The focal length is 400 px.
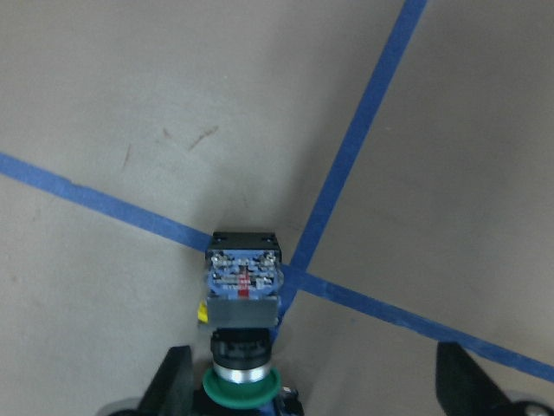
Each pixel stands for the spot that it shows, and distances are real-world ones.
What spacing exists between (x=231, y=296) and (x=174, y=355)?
0.043m

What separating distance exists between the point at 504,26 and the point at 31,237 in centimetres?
25.6

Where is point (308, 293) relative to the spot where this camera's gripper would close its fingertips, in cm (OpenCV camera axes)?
(0.3, -1.2, 5.8)

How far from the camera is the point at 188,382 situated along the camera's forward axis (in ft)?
0.459

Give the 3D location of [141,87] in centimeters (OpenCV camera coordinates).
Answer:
(-6.6, -5.6, 18.9)

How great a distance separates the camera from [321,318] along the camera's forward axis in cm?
22.2

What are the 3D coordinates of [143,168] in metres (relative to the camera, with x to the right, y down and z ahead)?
(-0.068, -0.019, 0.197)

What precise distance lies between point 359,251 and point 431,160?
2.37 inches

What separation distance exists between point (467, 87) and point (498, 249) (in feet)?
0.294

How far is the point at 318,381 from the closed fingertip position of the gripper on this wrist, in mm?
83

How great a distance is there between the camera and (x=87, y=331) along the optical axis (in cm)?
21.4

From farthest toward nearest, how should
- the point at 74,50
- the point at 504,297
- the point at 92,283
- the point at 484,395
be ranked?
the point at 504,297
the point at 92,283
the point at 74,50
the point at 484,395

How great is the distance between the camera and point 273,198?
20.5cm

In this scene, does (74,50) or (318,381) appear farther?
(318,381)

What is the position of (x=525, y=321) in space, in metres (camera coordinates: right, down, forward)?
(0.143, 0.066, 0.233)

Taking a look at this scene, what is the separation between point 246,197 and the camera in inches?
8.02

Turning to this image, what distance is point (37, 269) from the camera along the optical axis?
0.670 ft

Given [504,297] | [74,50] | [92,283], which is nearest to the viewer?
[74,50]

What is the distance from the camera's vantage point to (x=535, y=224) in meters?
0.220

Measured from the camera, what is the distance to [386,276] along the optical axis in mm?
220

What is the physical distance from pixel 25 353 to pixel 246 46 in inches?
7.76

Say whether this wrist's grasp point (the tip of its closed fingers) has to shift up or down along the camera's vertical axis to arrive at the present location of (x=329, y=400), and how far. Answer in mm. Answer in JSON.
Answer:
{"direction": "down", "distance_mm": 55}

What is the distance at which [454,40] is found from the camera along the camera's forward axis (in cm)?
19.5

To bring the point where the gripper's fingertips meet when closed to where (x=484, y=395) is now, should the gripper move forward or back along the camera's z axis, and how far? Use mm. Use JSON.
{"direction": "back", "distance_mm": 50}

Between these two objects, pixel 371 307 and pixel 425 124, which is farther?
pixel 371 307

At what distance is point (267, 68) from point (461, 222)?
0.428ft

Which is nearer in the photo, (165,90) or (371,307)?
(165,90)
